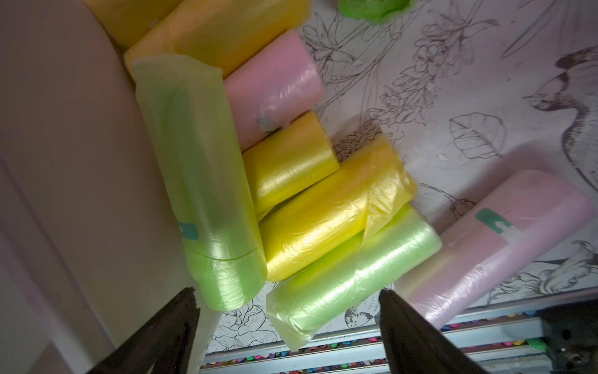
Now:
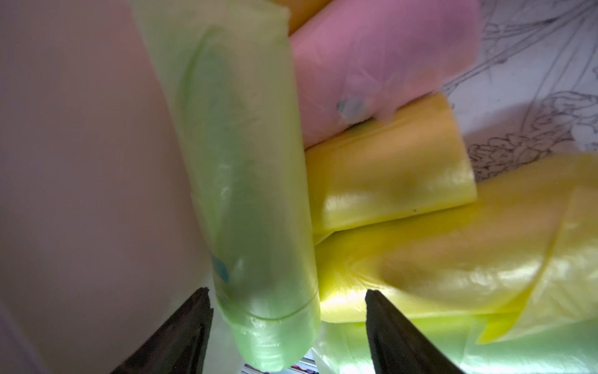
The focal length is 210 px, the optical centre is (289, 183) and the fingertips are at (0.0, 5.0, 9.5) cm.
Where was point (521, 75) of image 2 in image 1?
[352, 101]
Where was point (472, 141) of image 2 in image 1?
[340, 138]
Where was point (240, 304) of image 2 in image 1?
[206, 253]
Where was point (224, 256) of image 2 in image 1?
[195, 218]
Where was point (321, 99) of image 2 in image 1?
[247, 117]
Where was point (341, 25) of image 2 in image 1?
[253, 77]
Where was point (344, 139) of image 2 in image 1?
[265, 141]
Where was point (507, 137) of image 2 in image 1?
[355, 134]
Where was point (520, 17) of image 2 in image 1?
[345, 72]
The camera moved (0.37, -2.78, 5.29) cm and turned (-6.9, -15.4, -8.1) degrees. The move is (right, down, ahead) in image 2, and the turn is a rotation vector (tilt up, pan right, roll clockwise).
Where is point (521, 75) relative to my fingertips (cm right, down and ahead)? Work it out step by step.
In image 1: (352, 101)
Lens distortion: small
Without the rotation = (352, 101) rotated by (6.9, 15.4, 8.1) degrees = (443, 72)
Parallax in x = 443 - 521 = -78 px
Pixels from centre = 443 - 289 = 154 px
Depth = (focal length · move right - pixels from centre · move ahead) / parallax = (210 · 0.37 - 154 · 5.29) / (-78) = (77.7 - 814.66) / (-78) = -736.96 / (-78) = 9.4 cm
Right of the camera ≈ 10.4 cm
Down from the camera ≈ -4.6 cm
Offset = (right, down, depth) - fingertips = (10.4, -4.6, 9.4) - (0.0, 5.0, 9.5) = (10.4, -9.6, -0.1) cm
Between the fingers? no
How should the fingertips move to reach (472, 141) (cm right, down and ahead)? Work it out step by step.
In image 1: (340, 138)
Lens distortion: small
Without the rotation = (340, 138) rotated by (6.9, 15.4, 8.1) degrees = (418, 117)
Parallax in x = 418 - 472 = -54 px
Pixels from centre = 418 - 289 = 129 px
Depth = (focal length · move right - pixels from centre · move ahead) / parallax = (210 · 0.37 - 129 · 5.29) / (-54) = (77.7 - 682.41) / (-54) = -604.71 / (-54) = 11.2 cm
Right of the camera ≈ 9.9 cm
Down from the camera ≈ -2.1 cm
Offset = (right, down, depth) - fingertips = (9.9, -2.1, 11.2) - (0.0, 5.0, 9.5) = (9.9, -7.1, 1.7) cm
Between the fingers? no
